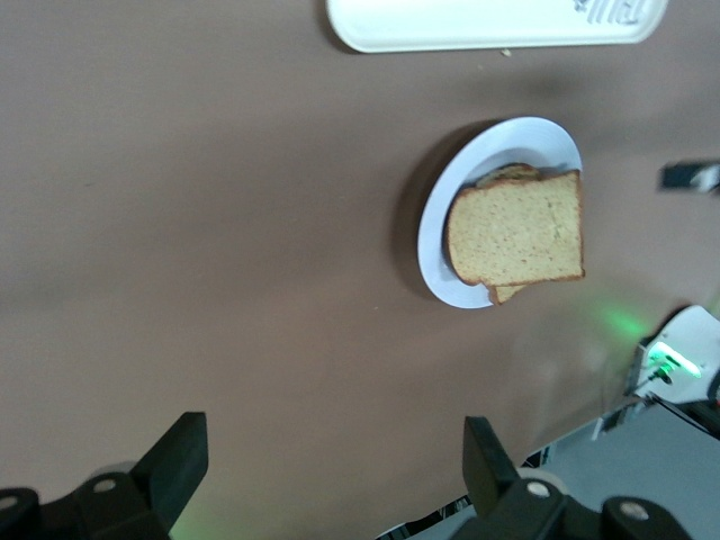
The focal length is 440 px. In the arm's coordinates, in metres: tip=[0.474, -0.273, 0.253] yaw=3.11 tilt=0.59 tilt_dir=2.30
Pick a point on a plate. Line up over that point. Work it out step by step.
Plate: at (435, 237)
Going straight down, the gripper lands at: (222, 215)
Gap right in the image ≈ 0.203 m
Gap up in the image ≈ -0.052 m
Image right, in the arm's axes = (cos(yaw), sin(yaw)) = (cos(3.11), sin(3.11)) = (-1.000, 0.032)
Image up, in the arm's axes = (-sin(yaw), cos(yaw)) = (-0.032, -1.000)
Move = gap right × image right + gap up × image up = 0.203 × (-1.000, 0.032) + (-0.052) × (-0.032, -1.000) = (-0.201, 0.058) m
New position = tip + move = (0.474, -0.273) + (-0.201, 0.058) = (0.273, -0.215) m
Length of the move = √((-0.201)² + 0.058²) = 0.209 m
Lined up already (within 0.02 m)? 0.209 ≥ 0.02, so no
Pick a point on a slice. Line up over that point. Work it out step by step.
Slice: at (518, 231)
Going straight down, the gripper lands at: (222, 215)
Gap right in the image ≈ 0.282 m
Gap up in the image ≈ -0.046 m
Image right, in the arm's axes = (cos(yaw), sin(yaw)) = (cos(3.11), sin(3.11)) = (-1.000, 0.032)
Image up, in the arm's axes = (-sin(yaw), cos(yaw)) = (-0.032, -1.000)
Move = gap right × image right + gap up × image up = 0.282 × (-1.000, 0.032) + (-0.046) × (-0.032, -1.000) = (-0.281, 0.055) m
New position = tip + move = (0.474, -0.273) + (-0.281, 0.055) = (0.193, -0.218) m
Length of the move = √((-0.281)² + 0.055²) = 0.286 m
Lined up already (within 0.02 m)? 0.286 ≥ 0.02, so no
